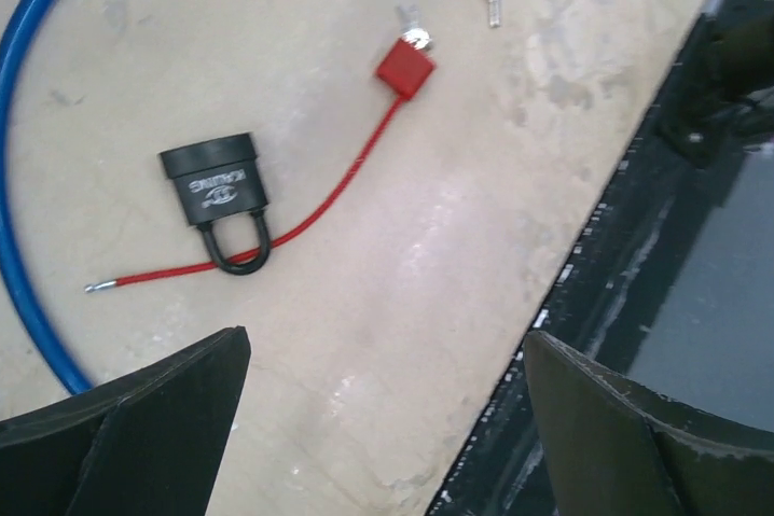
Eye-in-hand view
Between saying the lock is on the photo's right and saying it is on the photo's left, which is accurate, the second or the first? -> the second
Asked to hand over the left-hand one of the two as seen in the picture, which would you give, the small key located at x=416, y=37 or the lock? -> the lock
